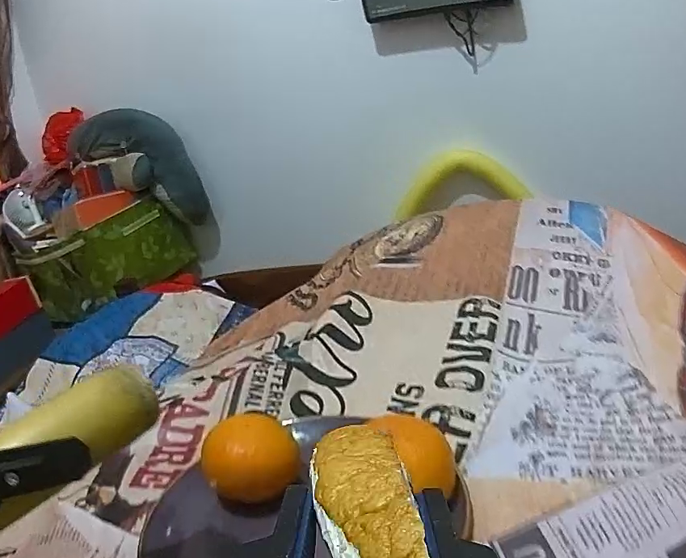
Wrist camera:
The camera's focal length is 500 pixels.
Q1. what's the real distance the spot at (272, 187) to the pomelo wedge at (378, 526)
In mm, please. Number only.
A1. 1620

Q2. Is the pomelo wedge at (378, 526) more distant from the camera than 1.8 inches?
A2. Yep.

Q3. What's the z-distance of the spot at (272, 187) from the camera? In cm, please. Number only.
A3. 165.2

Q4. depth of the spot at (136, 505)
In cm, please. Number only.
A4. 29.8

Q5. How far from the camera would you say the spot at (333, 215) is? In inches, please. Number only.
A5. 63.8

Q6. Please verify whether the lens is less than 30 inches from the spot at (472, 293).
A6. Yep.

